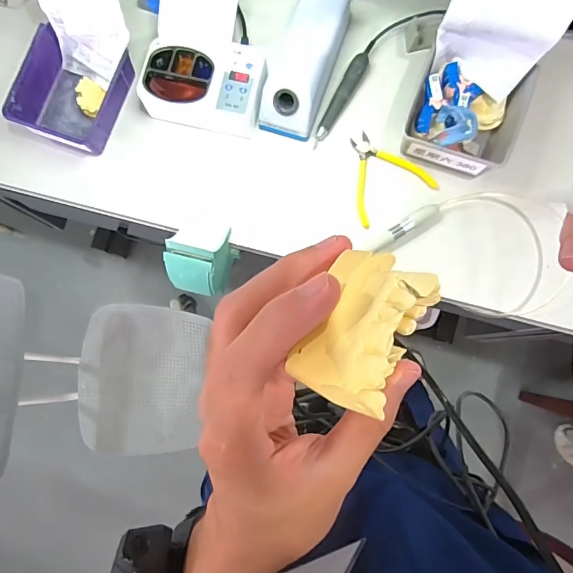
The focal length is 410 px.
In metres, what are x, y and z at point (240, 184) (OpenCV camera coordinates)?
(-0.076, -0.167, 0.686)

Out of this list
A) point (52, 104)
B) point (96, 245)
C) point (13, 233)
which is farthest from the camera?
point (96, 245)

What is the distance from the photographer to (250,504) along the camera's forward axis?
163mm

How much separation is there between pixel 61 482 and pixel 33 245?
0.949 metres

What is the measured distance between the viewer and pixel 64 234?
141.5 centimetres

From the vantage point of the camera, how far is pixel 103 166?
0.689 metres

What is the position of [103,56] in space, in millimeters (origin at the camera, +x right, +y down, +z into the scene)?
(-294, -366, 663)

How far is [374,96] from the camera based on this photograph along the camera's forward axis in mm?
701

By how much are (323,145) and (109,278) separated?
1129 mm

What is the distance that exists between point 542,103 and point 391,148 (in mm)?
248

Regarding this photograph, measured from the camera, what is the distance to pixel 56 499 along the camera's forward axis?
1561 millimetres

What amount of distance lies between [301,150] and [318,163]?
3.4 cm

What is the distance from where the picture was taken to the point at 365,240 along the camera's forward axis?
66.3 cm

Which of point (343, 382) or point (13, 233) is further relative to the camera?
point (13, 233)

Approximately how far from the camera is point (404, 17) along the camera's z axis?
71.8 centimetres

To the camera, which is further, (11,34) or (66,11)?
(11,34)

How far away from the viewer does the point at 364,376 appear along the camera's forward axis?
124mm

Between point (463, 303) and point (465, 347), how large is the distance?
86.9cm

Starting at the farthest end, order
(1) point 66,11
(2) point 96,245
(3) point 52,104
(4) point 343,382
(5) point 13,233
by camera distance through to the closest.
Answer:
(2) point 96,245 → (5) point 13,233 → (3) point 52,104 → (1) point 66,11 → (4) point 343,382

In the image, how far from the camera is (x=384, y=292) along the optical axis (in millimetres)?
139

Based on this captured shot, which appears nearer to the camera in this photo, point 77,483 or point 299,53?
point 299,53

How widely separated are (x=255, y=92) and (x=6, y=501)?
1.697m

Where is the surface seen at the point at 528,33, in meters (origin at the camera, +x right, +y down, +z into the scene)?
(0.321, -0.336, 0.590)
